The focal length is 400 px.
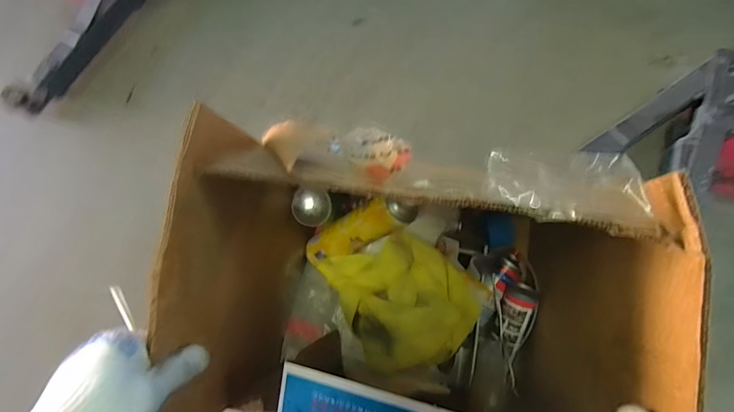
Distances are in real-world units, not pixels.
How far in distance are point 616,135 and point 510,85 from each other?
36.75 inches

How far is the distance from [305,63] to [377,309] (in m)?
1.775

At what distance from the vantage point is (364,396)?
40.1 cm

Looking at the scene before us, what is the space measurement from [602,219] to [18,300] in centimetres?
166.8

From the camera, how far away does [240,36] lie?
213.6 cm

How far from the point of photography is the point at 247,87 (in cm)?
213.8

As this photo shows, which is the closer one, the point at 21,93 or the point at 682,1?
the point at 21,93

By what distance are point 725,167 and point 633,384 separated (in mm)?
1639

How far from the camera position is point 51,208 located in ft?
4.694

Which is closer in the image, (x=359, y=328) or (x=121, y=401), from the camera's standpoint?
(x=121, y=401)

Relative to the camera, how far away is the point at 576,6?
219.1 cm

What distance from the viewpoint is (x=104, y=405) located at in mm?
294

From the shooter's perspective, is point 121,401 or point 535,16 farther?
point 535,16

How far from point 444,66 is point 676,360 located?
2204 millimetres

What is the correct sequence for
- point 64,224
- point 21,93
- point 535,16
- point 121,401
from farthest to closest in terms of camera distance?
point 535,16 → point 21,93 → point 64,224 → point 121,401

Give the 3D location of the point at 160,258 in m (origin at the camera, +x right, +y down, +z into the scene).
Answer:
(-0.182, 0.046, 0.349)

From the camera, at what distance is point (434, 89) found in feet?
6.975

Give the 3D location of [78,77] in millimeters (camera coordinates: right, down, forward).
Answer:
(-1385, -616, 1902)

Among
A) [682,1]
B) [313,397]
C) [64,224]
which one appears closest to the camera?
[313,397]

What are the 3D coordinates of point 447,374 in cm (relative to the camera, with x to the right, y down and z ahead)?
(13.7, 29.0, 67.9)

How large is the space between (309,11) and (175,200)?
7.165 feet

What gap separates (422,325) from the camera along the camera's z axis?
555 millimetres

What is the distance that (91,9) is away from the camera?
186.5cm
